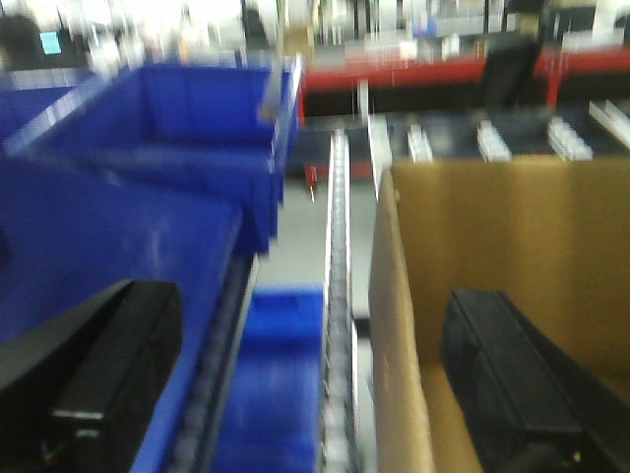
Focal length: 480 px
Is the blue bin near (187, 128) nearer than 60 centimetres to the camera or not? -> No
